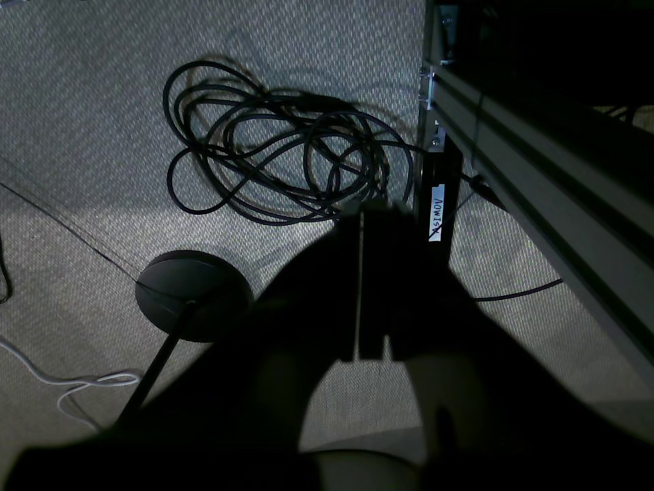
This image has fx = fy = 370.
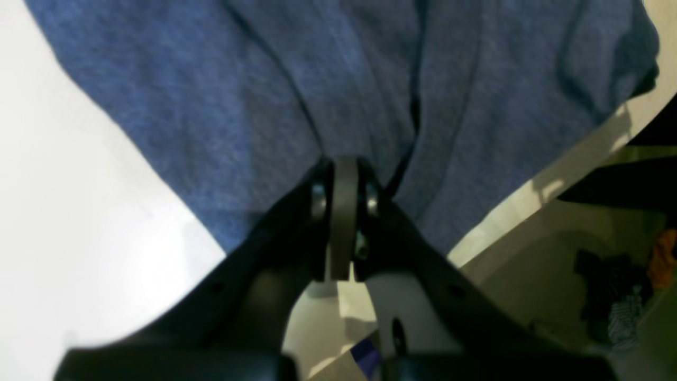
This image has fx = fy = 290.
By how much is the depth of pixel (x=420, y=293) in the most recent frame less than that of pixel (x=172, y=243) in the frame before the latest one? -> 92.8 centimetres
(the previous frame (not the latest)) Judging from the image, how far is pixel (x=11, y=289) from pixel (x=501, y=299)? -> 135.4 centimetres
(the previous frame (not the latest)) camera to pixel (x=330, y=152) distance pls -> 82.9 centimetres
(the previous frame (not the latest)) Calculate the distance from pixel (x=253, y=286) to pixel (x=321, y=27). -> 64.2 centimetres
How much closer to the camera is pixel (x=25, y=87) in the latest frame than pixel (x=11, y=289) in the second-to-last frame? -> 102.9 centimetres
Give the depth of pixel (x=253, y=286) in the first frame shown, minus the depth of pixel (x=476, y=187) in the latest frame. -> 87.8 centimetres
